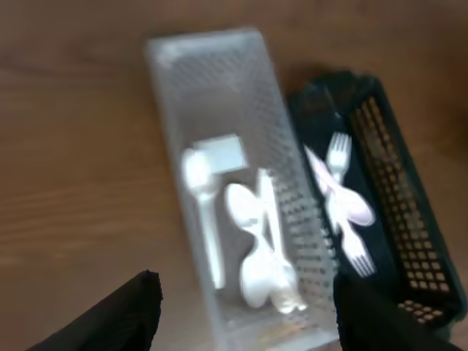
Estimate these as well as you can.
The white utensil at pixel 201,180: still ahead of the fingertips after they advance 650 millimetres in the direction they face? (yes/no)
No.
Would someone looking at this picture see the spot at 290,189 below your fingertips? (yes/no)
No.
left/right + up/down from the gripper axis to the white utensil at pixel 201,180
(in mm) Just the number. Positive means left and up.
[53, -109]
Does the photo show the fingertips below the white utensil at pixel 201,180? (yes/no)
Yes.
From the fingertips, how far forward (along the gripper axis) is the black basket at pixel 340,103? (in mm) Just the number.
353
